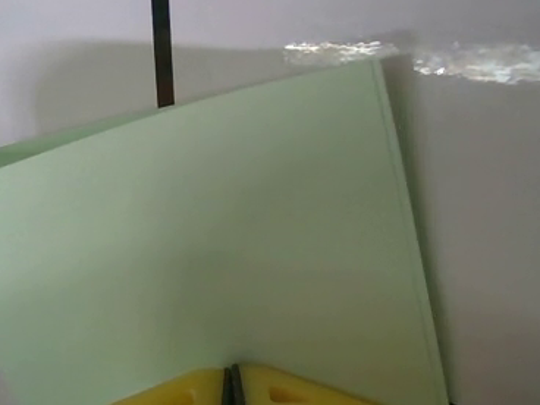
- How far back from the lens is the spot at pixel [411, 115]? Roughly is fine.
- 0.06m
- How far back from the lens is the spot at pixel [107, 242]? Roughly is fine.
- 0.09m
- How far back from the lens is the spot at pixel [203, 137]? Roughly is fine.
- 0.08m
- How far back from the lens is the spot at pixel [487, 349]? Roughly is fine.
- 0.07m
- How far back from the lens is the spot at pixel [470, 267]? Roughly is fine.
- 0.07m
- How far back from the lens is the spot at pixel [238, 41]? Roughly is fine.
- 0.08m
